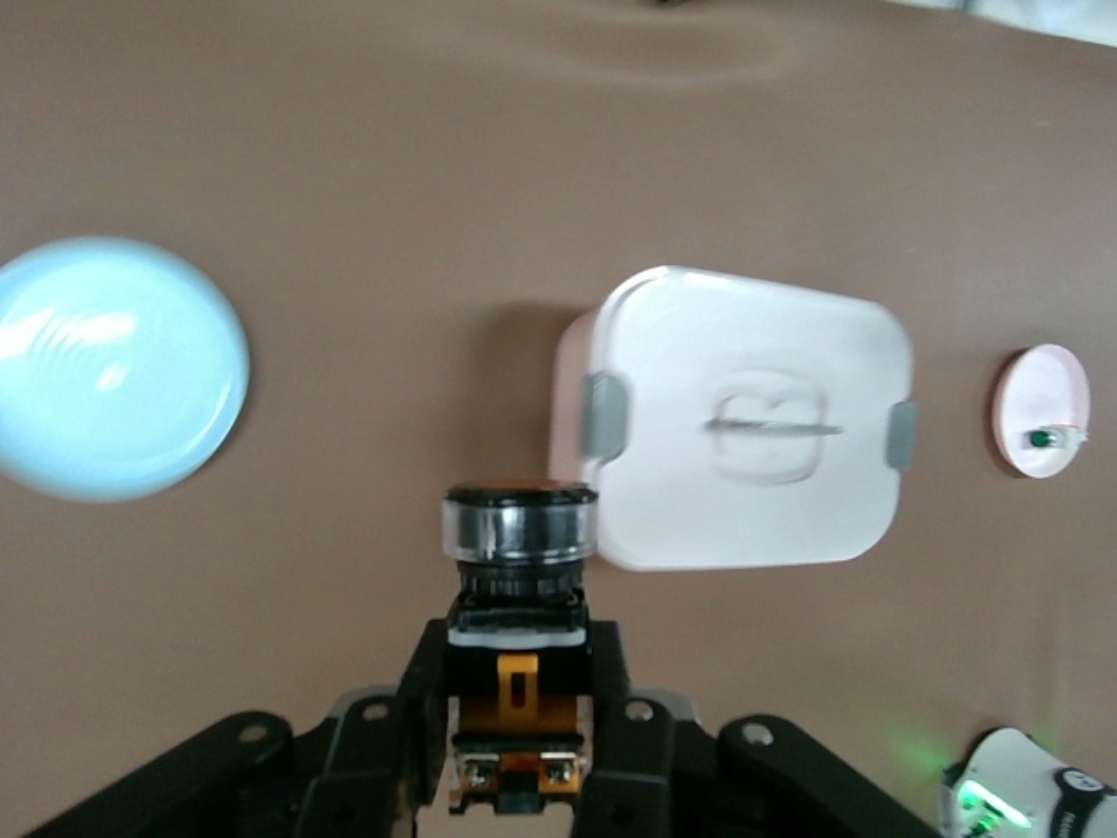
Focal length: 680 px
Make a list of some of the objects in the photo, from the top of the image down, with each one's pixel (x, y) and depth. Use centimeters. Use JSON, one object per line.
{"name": "light blue plate", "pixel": [124, 369], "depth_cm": 51.4}
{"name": "white electronic device", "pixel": [1007, 786], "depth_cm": 89.0}

